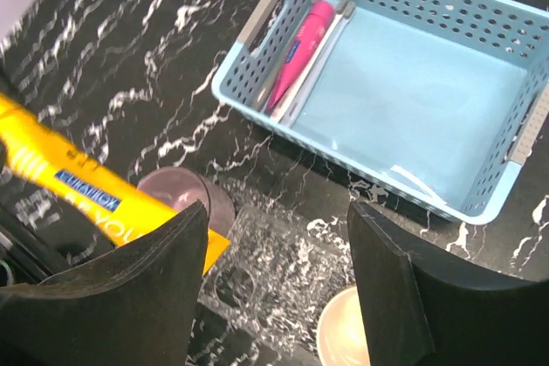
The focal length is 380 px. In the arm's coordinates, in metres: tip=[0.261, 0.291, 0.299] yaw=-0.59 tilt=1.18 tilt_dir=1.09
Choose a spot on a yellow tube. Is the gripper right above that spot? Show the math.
Yellow tube: at (69, 187)
Going straight down, the gripper lands at: (336, 250)
Gap right in the image ≈ -0.097 m
Gap up in the image ≈ 0.013 m
Image right, in the arm's axes = (cos(yaw), sin(yaw)) = (cos(-0.59), sin(-0.59)) = (0.831, -0.556)
Image up, in the arm's axes = (-sin(yaw), cos(yaw)) = (0.556, 0.831)
Move = gap right * image right + gap up * image up = -0.097 * (0.831, -0.556) + 0.013 * (0.556, 0.831) = (-0.073, 0.065) m
Target = tip + move = (0.261, 0.291) + (-0.073, 0.065) = (0.188, 0.356) m
Distance to move = sqrt((-0.073)^2 + 0.065^2) = 0.098 m
Lined up (within 0.02 m)? 0.098 >= 0.02, so no
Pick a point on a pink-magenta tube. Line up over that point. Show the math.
Pink-magenta tube: at (301, 43)
Going straight down, the gripper lands at: (336, 250)
Gap right in the image ≈ -0.026 m
Gap up in the image ≈ 0.234 m
Image right, in the arm's axes = (cos(yaw), sin(yaw)) = (cos(-0.59), sin(-0.59)) = (0.831, -0.556)
Image up, in the arm's axes = (-sin(yaw), cos(yaw)) = (0.556, 0.831)
Move = gap right * image right + gap up * image up = -0.026 * (0.831, -0.556) + 0.234 * (0.556, 0.831) = (0.108, 0.209) m
Target = tip + move = (0.261, 0.291) + (0.108, 0.209) = (0.369, 0.500) m
Distance to move = sqrt(0.108^2 + 0.209^2) = 0.235 m
Lined up before the move (within 0.02 m)? 0.235 >= 0.02, so no
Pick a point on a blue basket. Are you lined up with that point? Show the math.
Blue basket: at (524, 112)
Going straight down, the gripper lands at: (336, 250)
Gap right in the image ≈ 0.190 m
Gap up in the image ≈ 0.121 m
Image right, in the arm's axes = (cos(yaw), sin(yaw)) = (cos(-0.59), sin(-0.59)) = (0.831, -0.556)
Image up, in the arm's axes = (-sin(yaw), cos(yaw)) = (0.556, 0.831)
Move = gap right * image right + gap up * image up = 0.190 * (0.831, -0.556) + 0.121 * (0.556, 0.831) = (0.225, -0.005) m
Target = tip + move = (0.261, 0.291) + (0.225, -0.005) = (0.486, 0.286) m
Distance to move = sqrt(0.225^2 + (-0.005)^2) = 0.225 m
Lined up (within 0.02 m)? 0.225 >= 0.02, so no
